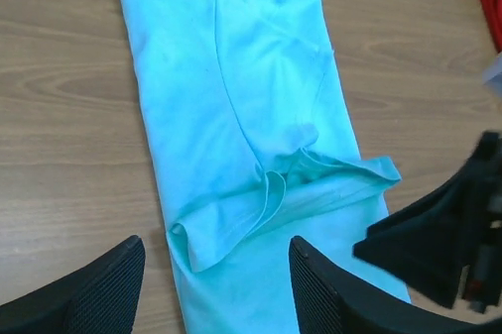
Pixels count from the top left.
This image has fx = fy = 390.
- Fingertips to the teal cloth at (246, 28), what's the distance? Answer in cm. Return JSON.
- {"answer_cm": 29.8}
